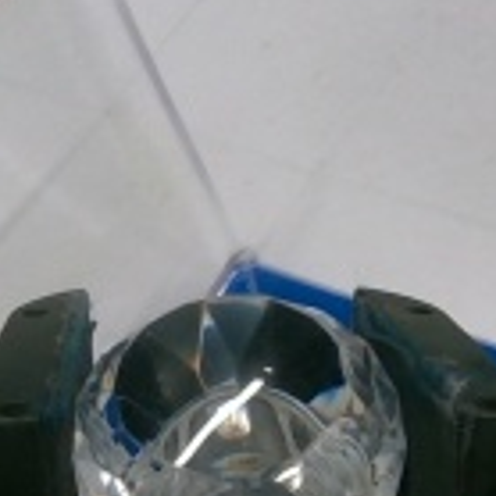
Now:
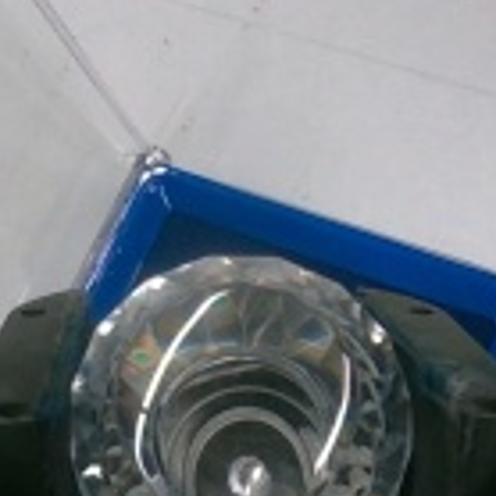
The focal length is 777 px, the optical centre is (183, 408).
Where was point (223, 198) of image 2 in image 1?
[301, 289]
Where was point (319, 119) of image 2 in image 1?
[374, 244]
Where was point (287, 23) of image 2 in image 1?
[346, 174]
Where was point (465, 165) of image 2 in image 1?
out of view
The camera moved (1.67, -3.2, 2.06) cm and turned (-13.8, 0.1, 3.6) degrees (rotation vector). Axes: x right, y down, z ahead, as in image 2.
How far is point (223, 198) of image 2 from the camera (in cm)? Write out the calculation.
In image 1: (301, 289)
Lens distortion: small
Corrected for the turn = (301, 289) rotated by (13.8, -0.1, -3.6) degrees = (294, 78)
Parallax in y = 78 - 198 = -120 px
Pixels from centre = 78 - 408 = -330 px
Depth = (focal length * move down - pixels from centre * move ahead) / parallax = (777 * (-3.2) - (-330) * 2.06) / (-120) = (-2486.4 - (-679.8)) / (-120) = -1806.6 / (-120) = 15.1 cm
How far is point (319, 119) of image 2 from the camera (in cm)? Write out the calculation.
In image 1: (374, 244)
Lens distortion: small
Corrected for the turn = (374, 244) rotated by (13.8, -0.1, -3.6) degrees = (371, 21)
Parallax in y = 21 - 119 = -98 px
Pixels from centre = 21 - 408 = -387 px
Depth = (focal length * move down - pixels from centre * move ahead) / parallax = (777 * (-3.2) - (-387) * 2.06) / (-98) = (-2486.4 - (-797.22)) / (-98) = -1689.18 / (-98) = 17.2 cm
